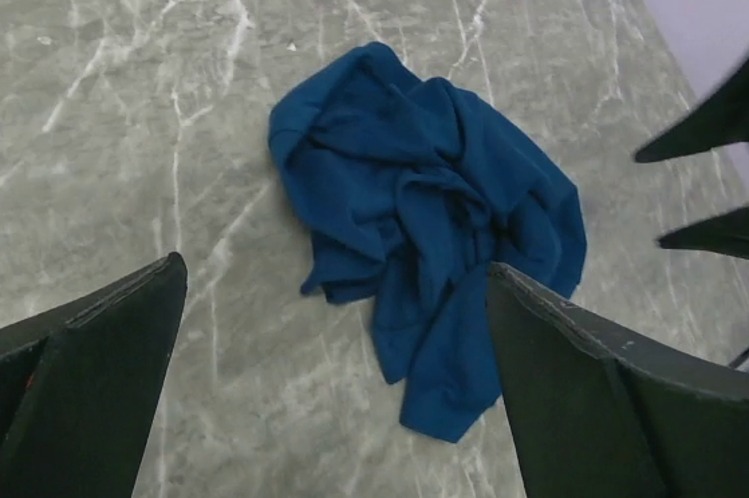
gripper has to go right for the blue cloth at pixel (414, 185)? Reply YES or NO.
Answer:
YES
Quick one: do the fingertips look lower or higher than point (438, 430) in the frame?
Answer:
higher
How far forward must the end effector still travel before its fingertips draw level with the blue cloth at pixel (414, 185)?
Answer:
15.6 centimetres
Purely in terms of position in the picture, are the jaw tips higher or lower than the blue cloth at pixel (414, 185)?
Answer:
lower
